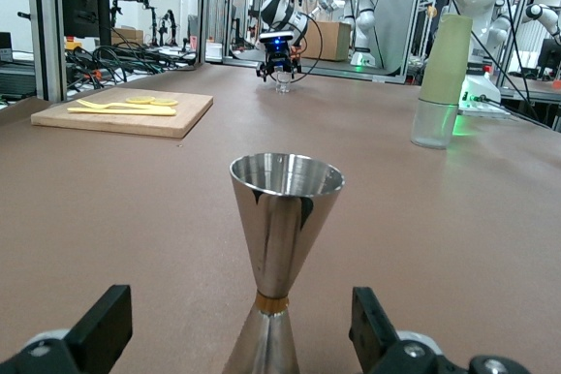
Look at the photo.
The in-plane displacement between the gripper axis and the metal jigger amounts to 2 cm to the right and 5 cm up.
